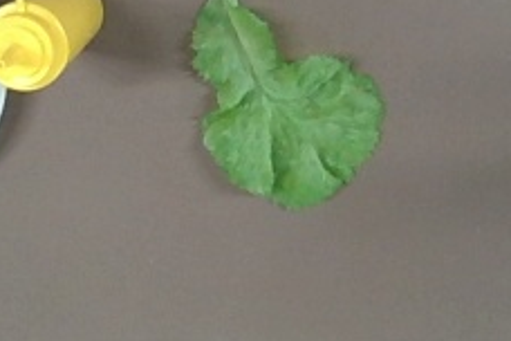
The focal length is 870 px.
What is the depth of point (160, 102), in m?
0.603
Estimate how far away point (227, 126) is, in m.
0.595
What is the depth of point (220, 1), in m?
0.584
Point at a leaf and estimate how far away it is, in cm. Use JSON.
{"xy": [285, 111], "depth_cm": 59.7}
